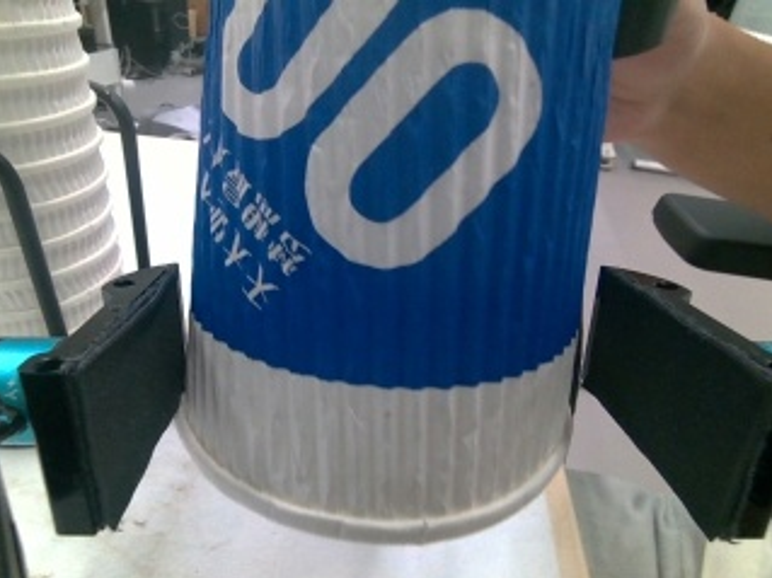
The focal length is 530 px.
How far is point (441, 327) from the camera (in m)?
0.069
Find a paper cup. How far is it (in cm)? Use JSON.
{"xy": [400, 139], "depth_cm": 6.4}
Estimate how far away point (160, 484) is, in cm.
20.8
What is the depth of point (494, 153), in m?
0.064
